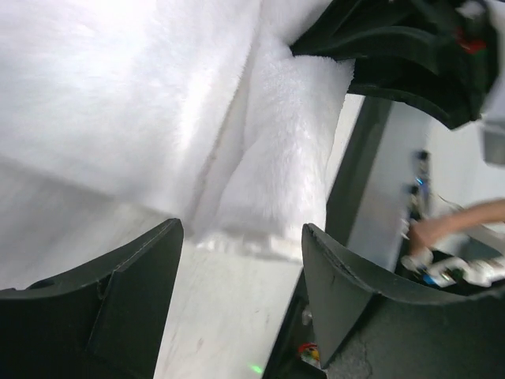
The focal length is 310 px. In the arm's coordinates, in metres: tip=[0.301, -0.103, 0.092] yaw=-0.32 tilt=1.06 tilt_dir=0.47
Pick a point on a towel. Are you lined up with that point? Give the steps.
Towel: at (177, 108)
Where the gripper would land if it went straight down: (145, 201)
Error right in the picture ≈ 0.029 m
Error up in the picture ≈ 0.059 m
Picture right, in the arm's axes = (cos(yaw), sin(yaw)) = (cos(-0.32), sin(-0.32)) = (0.949, -0.315)
Picture up, in the arm's axes = (-sin(yaw), cos(yaw)) = (0.315, 0.949)
Move = error right × picture right + error up × picture up = 0.029 × (0.949, -0.315) + 0.059 × (0.315, 0.949) = (0.046, 0.047) m
Goal = tip + move = (0.301, -0.103) + (0.046, 0.047) = (0.347, -0.056) m
Distance to move = √(0.046² + 0.047²) = 0.066 m
Lined up (within 0.02 m)? 0.066 ≥ 0.02, so no
